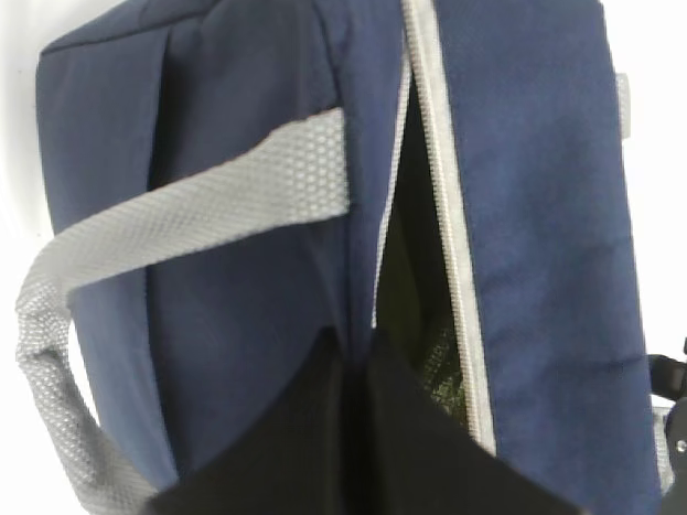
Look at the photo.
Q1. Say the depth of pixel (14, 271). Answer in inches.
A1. 11.4 in

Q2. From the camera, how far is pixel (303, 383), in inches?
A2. 3.6 in

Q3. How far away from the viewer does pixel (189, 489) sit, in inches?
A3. 2.4 in

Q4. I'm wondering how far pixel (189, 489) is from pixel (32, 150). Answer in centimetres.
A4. 28.1 cm

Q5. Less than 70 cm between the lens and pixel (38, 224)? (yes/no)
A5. yes

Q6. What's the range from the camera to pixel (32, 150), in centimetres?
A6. 28.7 cm

